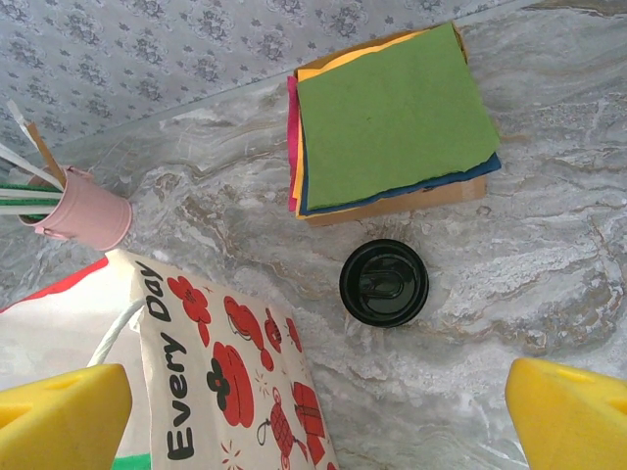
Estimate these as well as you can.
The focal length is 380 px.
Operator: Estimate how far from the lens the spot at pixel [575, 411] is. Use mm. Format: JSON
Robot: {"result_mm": 71}
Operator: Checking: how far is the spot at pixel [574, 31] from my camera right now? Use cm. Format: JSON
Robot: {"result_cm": 43.9}
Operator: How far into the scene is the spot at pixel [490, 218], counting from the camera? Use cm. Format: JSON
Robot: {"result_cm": 40.3}
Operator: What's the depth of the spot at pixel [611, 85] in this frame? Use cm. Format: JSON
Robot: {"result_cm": 40.3}
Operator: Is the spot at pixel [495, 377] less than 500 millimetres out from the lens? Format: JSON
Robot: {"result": true}
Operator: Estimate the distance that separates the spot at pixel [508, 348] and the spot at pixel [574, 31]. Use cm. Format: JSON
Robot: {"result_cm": 37.1}
